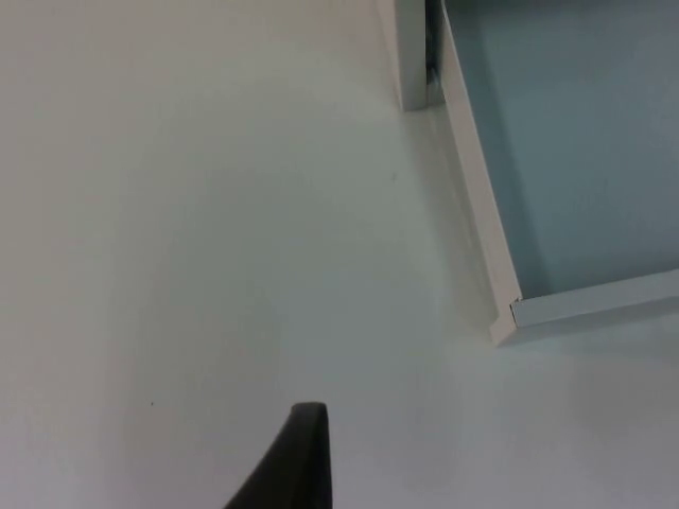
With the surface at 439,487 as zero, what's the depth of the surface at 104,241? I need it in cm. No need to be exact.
About 8 centimeters
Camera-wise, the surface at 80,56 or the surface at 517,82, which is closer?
The surface at 517,82
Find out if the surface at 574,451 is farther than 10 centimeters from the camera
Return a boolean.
True
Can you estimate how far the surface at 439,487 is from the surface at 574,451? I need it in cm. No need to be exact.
About 7 centimeters
